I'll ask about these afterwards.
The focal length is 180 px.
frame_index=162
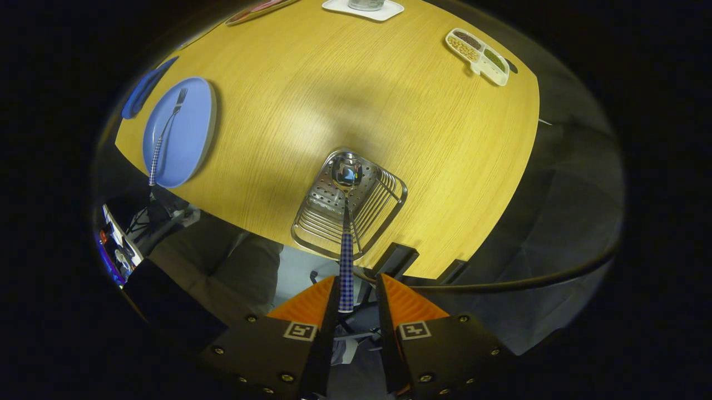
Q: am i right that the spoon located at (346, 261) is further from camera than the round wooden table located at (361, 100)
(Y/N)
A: N
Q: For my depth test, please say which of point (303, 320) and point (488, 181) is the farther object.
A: point (488, 181)
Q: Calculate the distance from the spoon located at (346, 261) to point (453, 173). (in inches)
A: 8.8 inches
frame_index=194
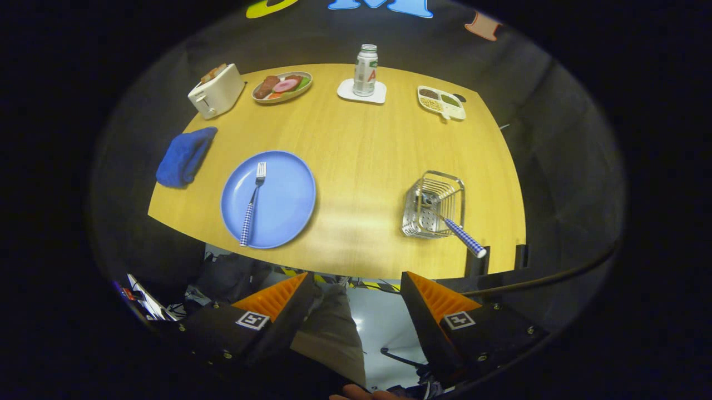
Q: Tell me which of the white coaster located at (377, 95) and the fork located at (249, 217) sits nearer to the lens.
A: the fork
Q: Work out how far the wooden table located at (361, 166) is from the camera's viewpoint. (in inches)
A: 14.2 inches
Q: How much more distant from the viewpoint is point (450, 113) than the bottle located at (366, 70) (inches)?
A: 3.8 inches
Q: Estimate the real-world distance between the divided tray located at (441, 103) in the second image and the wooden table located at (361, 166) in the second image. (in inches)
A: 14.5 inches
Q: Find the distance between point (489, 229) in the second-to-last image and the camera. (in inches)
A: 12.7 inches
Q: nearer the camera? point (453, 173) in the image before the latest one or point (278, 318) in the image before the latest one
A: point (278, 318) in the image before the latest one
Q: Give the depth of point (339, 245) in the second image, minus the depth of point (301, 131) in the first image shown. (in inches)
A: 4.1 inches
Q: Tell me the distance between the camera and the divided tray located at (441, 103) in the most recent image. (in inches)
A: 16.7 inches
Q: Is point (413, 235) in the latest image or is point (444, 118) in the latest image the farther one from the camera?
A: point (444, 118) in the latest image
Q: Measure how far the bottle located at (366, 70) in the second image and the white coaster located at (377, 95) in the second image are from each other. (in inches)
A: 4.5 inches
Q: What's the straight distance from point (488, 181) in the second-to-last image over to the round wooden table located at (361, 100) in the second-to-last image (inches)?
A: 10.5 inches
